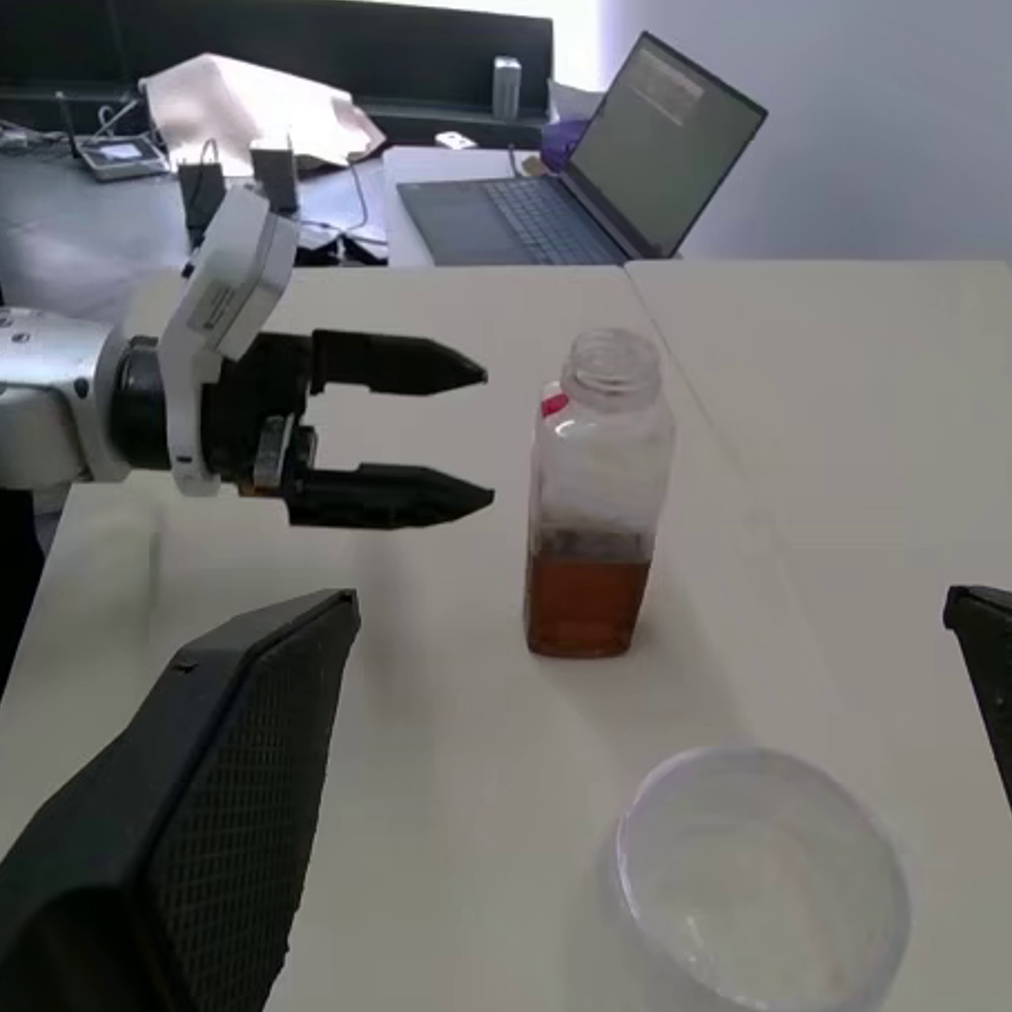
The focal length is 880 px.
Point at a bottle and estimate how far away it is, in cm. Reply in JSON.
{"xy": [605, 438], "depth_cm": 33.8}
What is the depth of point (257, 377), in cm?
31.7
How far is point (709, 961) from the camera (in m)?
0.323
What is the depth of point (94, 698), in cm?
37.8
